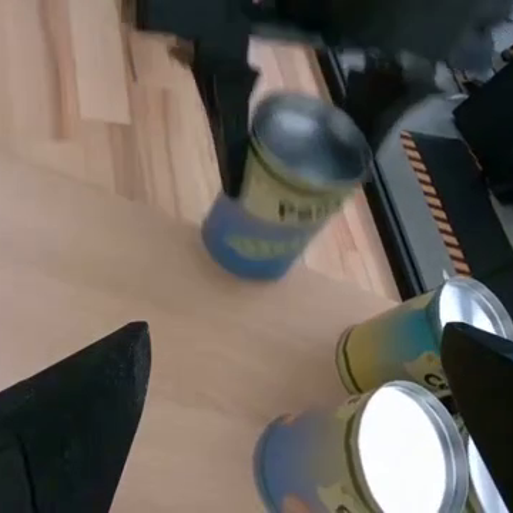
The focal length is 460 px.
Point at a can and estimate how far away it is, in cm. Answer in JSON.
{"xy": [285, 193], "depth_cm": 24.8}
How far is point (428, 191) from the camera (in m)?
2.045
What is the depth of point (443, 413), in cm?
23.9
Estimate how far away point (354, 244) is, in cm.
46.9
